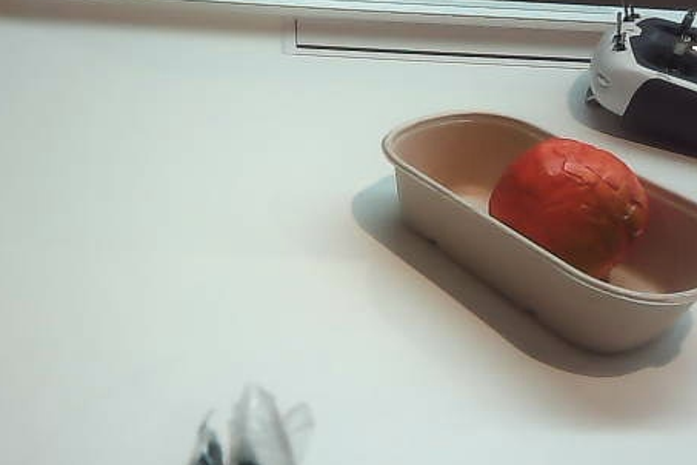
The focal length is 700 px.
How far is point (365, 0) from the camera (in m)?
0.803
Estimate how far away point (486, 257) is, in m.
0.356
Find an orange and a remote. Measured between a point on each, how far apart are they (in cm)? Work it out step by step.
Orange: at (568, 207), depth ~ 33.8 cm
Remote: at (696, 82), depth ~ 51.1 cm
Gap in the image plane ~ 18.2 cm
Depth gap = 51.1 - 33.8 = 17.3 cm
Straight-line distance = sqrt(gap in the image plane**2 + depth gap**2) = sqrt(18.2**2 + 17.3**2) = 25.1 cm
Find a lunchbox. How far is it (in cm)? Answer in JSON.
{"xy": [511, 270], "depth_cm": 34.2}
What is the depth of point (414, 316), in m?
0.350
